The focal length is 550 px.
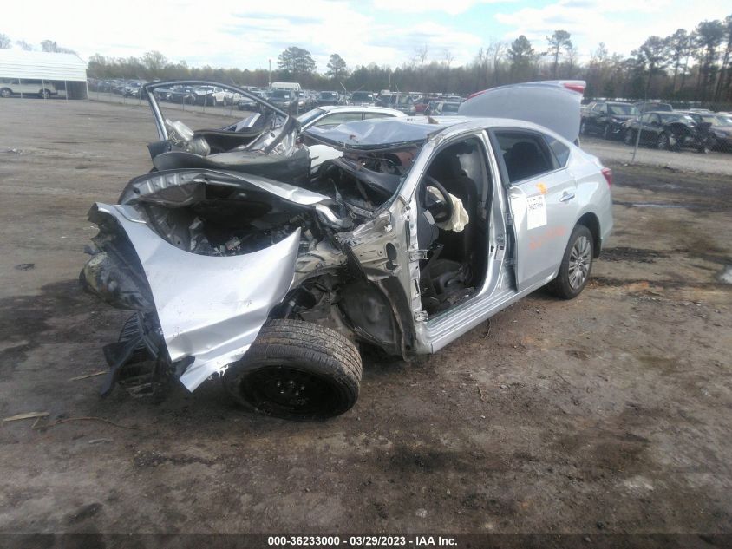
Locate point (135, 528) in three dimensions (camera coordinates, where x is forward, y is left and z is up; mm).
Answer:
(2450, 1018, -1123)

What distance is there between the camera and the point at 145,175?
10.7 feet

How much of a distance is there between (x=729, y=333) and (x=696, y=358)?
2.25 feet

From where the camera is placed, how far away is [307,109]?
26.3 meters

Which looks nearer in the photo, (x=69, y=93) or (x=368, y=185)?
(x=368, y=185)

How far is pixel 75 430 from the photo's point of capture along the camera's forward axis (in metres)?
3.16

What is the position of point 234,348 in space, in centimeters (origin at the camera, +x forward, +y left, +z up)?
(275, 65, -37)

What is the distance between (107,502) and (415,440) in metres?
1.59

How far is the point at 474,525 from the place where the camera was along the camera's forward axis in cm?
250

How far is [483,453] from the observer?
302 centimetres

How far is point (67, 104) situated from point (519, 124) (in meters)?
40.8

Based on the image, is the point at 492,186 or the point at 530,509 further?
the point at 492,186

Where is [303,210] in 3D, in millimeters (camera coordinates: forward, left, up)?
(3270, 366, 379)

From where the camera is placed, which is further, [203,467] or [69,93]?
[69,93]

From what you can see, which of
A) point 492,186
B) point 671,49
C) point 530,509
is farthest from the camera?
point 671,49

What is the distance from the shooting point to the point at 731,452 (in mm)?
3018

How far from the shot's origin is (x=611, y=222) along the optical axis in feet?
18.1

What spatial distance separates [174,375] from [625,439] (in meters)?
2.50

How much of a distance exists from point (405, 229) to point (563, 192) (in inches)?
80.3

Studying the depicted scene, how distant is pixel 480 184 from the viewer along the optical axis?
4.17 metres

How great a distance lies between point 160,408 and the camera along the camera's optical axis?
3.40 m

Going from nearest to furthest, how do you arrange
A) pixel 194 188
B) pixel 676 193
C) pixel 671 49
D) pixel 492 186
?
pixel 194 188 < pixel 492 186 < pixel 676 193 < pixel 671 49

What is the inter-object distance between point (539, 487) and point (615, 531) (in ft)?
1.26
